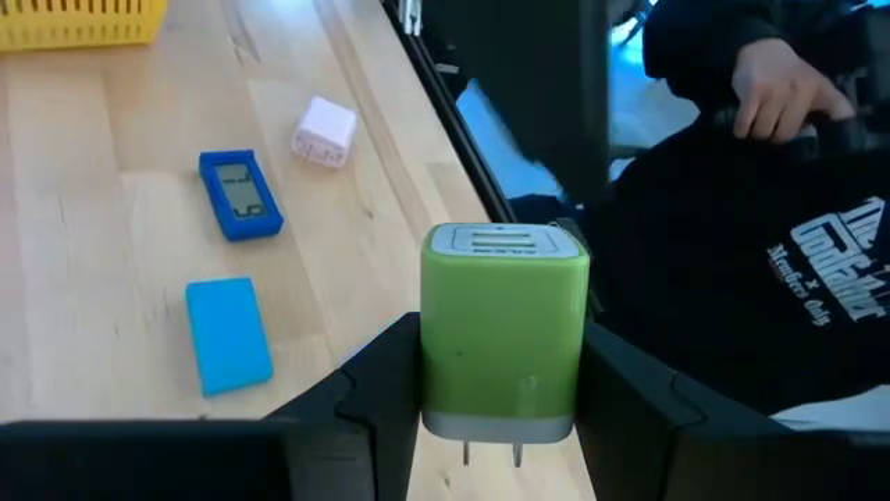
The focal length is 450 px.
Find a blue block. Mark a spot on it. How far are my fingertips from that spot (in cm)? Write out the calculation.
Where the fingertips would meet: pixel (490, 333), depth ≈ 11.0 cm
Blue block: pixel (232, 355), depth ≈ 24.2 cm
Ahead = object depth − fingertip depth = 24.2 − 11.0 = 13.2 cm
Right of the fingertips ≈ -12.7 cm
Down from the fingertips ≈ 3.5 cm
Straight-line distance = √(ahead² + right² + down²) = √(13.2² + (-12.7)² + 3.5²) = 18.6 cm
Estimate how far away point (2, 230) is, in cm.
23.2
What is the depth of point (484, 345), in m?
0.088
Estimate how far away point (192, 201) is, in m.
0.292
